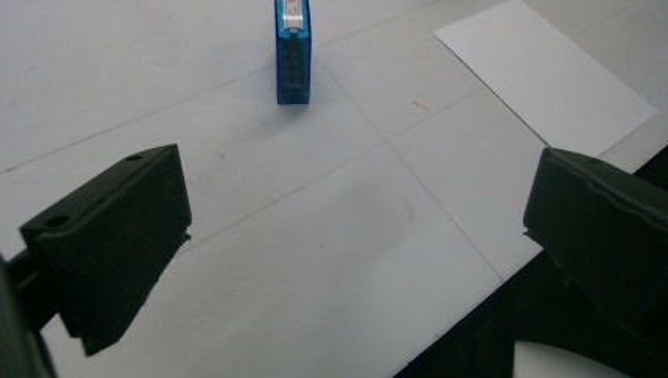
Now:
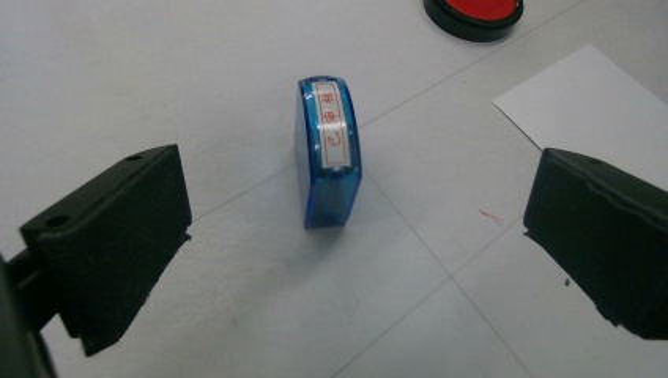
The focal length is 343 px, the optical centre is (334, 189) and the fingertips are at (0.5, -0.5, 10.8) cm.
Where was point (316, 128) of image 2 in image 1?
[282, 18]
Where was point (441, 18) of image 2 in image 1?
out of view
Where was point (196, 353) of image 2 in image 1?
[193, 172]
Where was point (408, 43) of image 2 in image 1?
out of view
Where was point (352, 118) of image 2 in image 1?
[306, 9]
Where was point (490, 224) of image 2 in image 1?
[420, 111]
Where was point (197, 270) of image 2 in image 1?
[197, 124]
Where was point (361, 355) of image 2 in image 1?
[312, 182]
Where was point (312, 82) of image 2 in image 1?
out of view
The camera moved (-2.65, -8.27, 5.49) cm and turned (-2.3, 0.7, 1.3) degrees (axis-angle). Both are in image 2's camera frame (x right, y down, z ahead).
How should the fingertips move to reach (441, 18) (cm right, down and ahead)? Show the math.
Same point in image 1: out of view, so can't triangulate
Estimated depth ≈ 23.1 cm
Right of the camera = (x − centre x) × depth / focal length = (441 − 334) × 23.1 / 343 = 7.2 cm
Down from the camera = (y − centre y) × depth / focal length = (18 − 189) × 23.1 / 343 = -11.5 cm
Offset = (right, down, depth) − fingertips = (7.2, -11.5, 23.1) − (0.5, -0.5, 10.8) = (6.7, -11.0, 12.3) cm
Between the fingers? no
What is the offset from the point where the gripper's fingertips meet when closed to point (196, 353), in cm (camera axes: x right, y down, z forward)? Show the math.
Same point in image 1: (193, 172)
Lens distortion: small
With the camera's turn undone = (193, 172) rotated by (2.3, -0.7, -1.3) degrees = (187, 161)
Parallax in y = 161 − 353 = -192 px
Pixels from centre = 161 − 189 = -28 px
Depth = (focal length × move down − pixels from centre × move ahead) / parallax = (343 × (-8.27) − (-28) × 5.49) / (-192) = (-2836.61 − (-153.72)) / (-192) = -2682.89 / (-192) = 14.0 cm
Right of the camera = (x − centre x) × depth / focal length = (196 − 334) × 14.0 / 343 = -5.6 cm
Down from the camera = (y − centre y) × depth / focal length = (353 − 189) × 14.0 / 343 = 6.7 cm
Offset = (right, down, depth) − fingertips = (-5.6, 6.7, 14.0) − (0.5, -0.5, 10.8) = (-6.1, 7.2, 3.2) cm
Between the fingers? no
